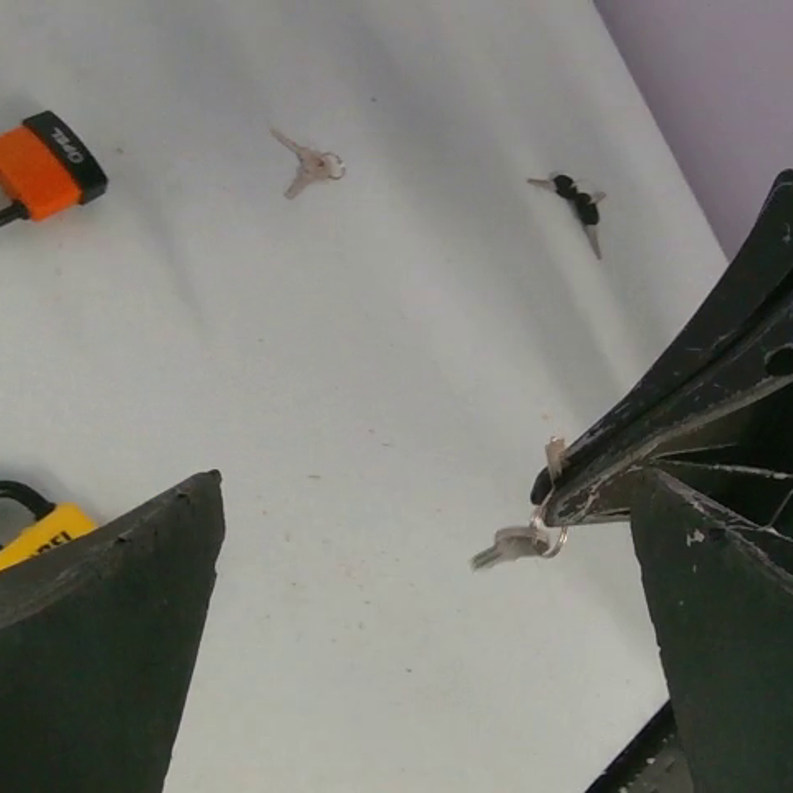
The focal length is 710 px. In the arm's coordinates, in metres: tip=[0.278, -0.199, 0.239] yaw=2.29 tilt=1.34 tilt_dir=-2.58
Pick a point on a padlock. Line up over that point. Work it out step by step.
Padlock: pixel (35, 161)
Going straight down, the gripper lands at: (158, 613)
Offset right in the image ≈ -0.094 m
Offset up in the image ≈ 0.202 m
Image right, in the arm's axes = (cos(yaw), sin(yaw)) = (cos(2.29), sin(2.29)) = (-0.659, 0.752)
Image up, in the arm's axes = (-sin(yaw), cos(yaw)) = (-0.752, -0.659)
Move = offset right × image right + offset up × image up = -0.094 × (-0.659, 0.752) + 0.202 × (-0.752, -0.659) = (-0.090, -0.204) m
New position = tip + move = (0.278, -0.199) + (-0.090, -0.204) = (0.188, -0.403) m
Length of the move = √((-0.090)² + (-0.204)²) = 0.223 m
Lined up before moving (within 0.02 m)? 0.223 ≥ 0.02, so no
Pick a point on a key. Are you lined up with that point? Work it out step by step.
Key: pixel (522, 544)
Going straight down, the gripper lands at: (158, 613)
Offset right in the image ≈ 0.074 m
Offset up in the image ≈ 0.007 m
Image right, in the arm's axes = (cos(yaw), sin(yaw)) = (cos(2.29), sin(2.29)) = (-0.659, 0.752)
Image up, in the arm's axes = (-sin(yaw), cos(yaw)) = (-0.752, -0.659)
Move = offset right × image right + offset up × image up = 0.074 × (-0.659, 0.752) + 0.007 × (-0.752, -0.659) = (-0.054, 0.051) m
New position = tip + move = (0.278, -0.199) + (-0.054, 0.051) = (0.224, -0.148) m
Length of the move = √((-0.054)² + 0.051²) = 0.074 m
Lined up (within 0.02 m)? 0.074 ≥ 0.02, so no
